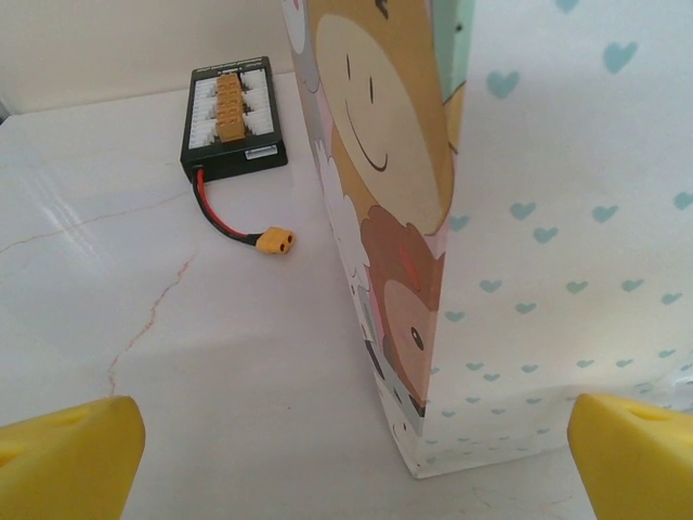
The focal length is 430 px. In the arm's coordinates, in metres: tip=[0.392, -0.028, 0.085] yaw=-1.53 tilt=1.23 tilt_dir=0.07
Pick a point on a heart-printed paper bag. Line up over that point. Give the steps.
Heart-printed paper bag: pixel (541, 249)
Going straight down, the gripper lands at: (373, 506)
Error right in the picture ≈ 0.034 m
Error up in the picture ≈ 0.008 m
Picture right, in the arm's axes = (cos(yaw), sin(yaw)) = (cos(-1.53), sin(-1.53)) = (0.041, -0.999)
Picture up, in the arm's axes = (-sin(yaw), cos(yaw)) = (0.999, 0.041)
Move = error right * picture right + error up * picture up = 0.034 * (0.041, -0.999) + 0.008 * (0.999, 0.041) = (0.009, -0.034) m
Target = tip + move = (0.392, -0.028) + (0.009, -0.034) = (0.401, -0.062) m
Distance to move = sqrt(0.009^2 + (-0.034)^2) = 0.035 m
Already lined up (within 0.02 m)? 0.035 >= 0.02, so no
